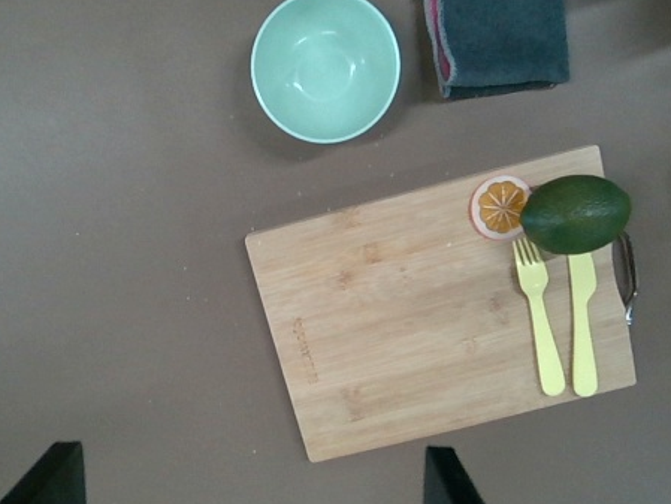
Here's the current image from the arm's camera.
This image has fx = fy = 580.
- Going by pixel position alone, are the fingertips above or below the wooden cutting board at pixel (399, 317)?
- below
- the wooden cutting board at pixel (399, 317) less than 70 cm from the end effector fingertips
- yes
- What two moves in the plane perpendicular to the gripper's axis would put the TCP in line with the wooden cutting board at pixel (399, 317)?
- 11.0 cm to the right / 4.9 cm down
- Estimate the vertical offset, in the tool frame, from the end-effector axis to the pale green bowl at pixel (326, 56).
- 18.7 cm up
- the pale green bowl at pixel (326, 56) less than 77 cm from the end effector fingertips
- yes
